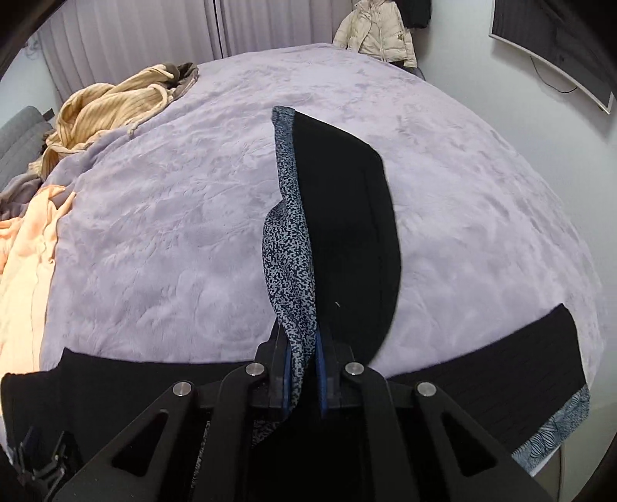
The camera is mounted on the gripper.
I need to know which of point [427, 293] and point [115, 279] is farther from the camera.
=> My answer is point [115, 279].
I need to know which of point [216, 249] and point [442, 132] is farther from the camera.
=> My answer is point [442, 132].
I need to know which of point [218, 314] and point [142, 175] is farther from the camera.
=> My answer is point [142, 175].
